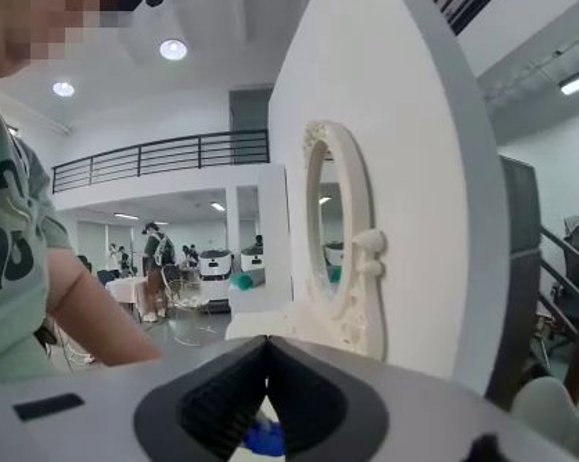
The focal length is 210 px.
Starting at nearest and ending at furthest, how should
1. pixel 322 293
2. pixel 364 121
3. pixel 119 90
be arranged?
pixel 364 121
pixel 322 293
pixel 119 90

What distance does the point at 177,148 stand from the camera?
4226 mm

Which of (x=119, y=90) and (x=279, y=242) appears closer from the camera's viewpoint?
(x=279, y=242)

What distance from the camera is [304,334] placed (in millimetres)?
728

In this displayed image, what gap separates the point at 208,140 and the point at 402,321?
4952mm

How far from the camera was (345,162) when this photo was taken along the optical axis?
1.708ft

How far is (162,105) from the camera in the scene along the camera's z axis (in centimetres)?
410.9

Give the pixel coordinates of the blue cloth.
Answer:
[263,440]

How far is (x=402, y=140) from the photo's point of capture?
0.36 metres

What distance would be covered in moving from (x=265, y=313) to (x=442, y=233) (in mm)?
1086

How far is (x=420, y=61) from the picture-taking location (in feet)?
0.89

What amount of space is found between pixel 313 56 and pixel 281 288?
183.6cm

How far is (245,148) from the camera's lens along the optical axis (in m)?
4.35

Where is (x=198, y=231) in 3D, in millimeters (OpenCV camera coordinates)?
(-2466, 17, 5387)

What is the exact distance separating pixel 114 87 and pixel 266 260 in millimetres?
6240

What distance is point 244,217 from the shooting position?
452.2cm

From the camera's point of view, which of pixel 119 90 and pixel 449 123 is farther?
pixel 119 90

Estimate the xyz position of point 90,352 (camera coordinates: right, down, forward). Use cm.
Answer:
(-36.2, 22.8, 25.7)
